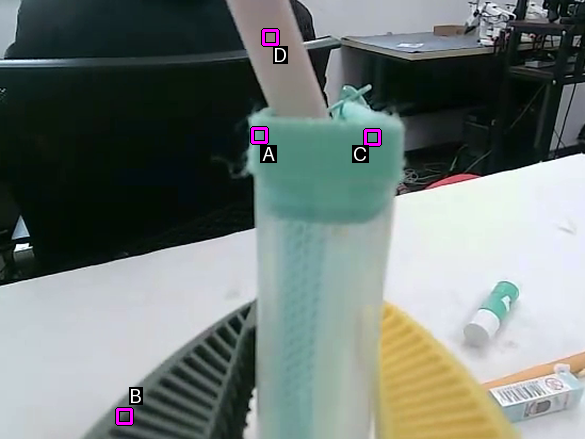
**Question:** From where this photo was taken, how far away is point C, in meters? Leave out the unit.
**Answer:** 0.092

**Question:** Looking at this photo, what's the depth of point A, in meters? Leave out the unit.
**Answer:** 0.095

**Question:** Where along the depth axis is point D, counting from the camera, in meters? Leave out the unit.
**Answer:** 0.102

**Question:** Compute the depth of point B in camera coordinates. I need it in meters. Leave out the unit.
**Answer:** 0.095

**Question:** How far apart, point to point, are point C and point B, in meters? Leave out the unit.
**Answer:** 0.073

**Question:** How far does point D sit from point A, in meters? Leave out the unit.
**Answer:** 0.023

